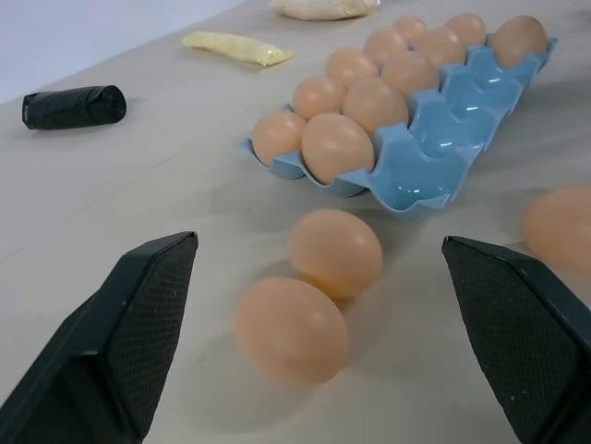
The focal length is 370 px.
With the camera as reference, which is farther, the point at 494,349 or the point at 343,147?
the point at 343,147

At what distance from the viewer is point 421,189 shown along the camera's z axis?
200 mm

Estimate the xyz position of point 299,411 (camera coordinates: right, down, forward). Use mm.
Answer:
(2, 70, 135)

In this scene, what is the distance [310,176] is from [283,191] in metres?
0.039

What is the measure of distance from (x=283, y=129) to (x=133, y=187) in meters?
0.136

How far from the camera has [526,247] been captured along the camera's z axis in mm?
174

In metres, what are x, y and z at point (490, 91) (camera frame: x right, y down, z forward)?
(0.140, -0.095, 0.258)

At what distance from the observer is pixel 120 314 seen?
0.200ft

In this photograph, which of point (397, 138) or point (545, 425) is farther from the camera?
point (397, 138)

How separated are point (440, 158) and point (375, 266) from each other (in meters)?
0.088

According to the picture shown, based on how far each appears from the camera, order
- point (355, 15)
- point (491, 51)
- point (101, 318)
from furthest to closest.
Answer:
point (355, 15)
point (491, 51)
point (101, 318)

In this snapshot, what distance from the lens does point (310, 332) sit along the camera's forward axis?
128mm

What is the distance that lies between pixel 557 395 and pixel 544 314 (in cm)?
1.4

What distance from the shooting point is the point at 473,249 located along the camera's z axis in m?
0.088

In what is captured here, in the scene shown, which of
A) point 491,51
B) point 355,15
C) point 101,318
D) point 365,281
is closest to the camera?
point 101,318

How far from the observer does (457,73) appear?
25.1 cm

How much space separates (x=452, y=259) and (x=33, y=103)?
0.455 m

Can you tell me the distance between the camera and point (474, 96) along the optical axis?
0.252 meters

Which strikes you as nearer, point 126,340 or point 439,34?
point 126,340

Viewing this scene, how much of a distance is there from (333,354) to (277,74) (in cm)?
36.9

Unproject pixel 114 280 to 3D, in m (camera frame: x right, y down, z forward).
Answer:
(-0.034, 0.011, 0.068)

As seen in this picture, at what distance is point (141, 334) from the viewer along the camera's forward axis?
2.63 inches

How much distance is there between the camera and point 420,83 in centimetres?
24.4
